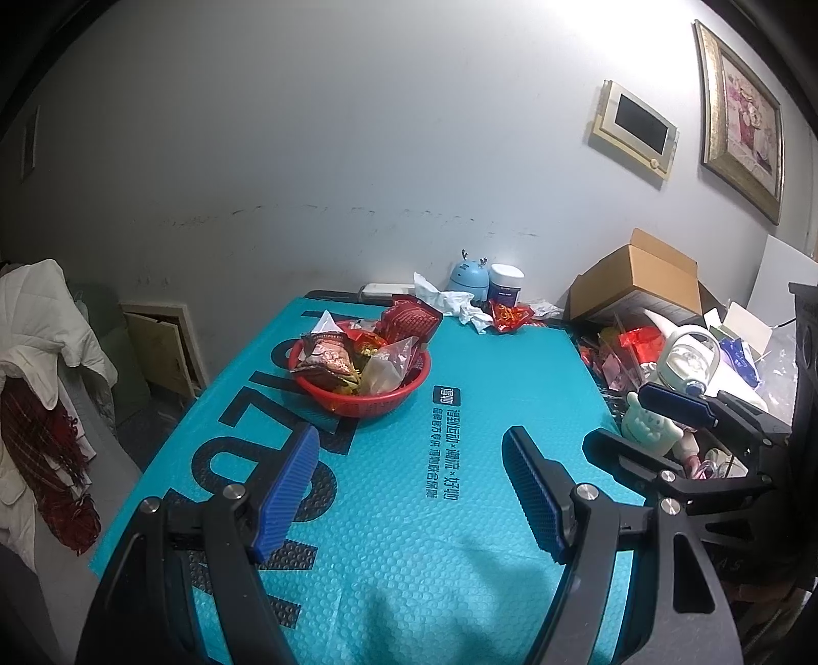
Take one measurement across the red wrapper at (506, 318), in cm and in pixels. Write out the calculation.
Real span ≈ 7.0 cm
Opposite edges: (492, 316), (528, 321)
Span in pixels = √((528 − 492)² + (321 − 316)²) = 36 px
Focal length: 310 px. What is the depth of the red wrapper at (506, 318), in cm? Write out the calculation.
Distance = focal length × real span ÷ span in pixels = 310 × 7.0 ÷ 36 = 60.3 cm
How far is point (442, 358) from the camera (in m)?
0.499
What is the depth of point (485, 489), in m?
0.302
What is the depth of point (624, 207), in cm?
54.8
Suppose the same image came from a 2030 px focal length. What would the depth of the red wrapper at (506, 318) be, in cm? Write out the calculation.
Distance = focal length × real span ÷ span in pixels = 2030 × 7.0 ÷ 36 = 394.7 cm
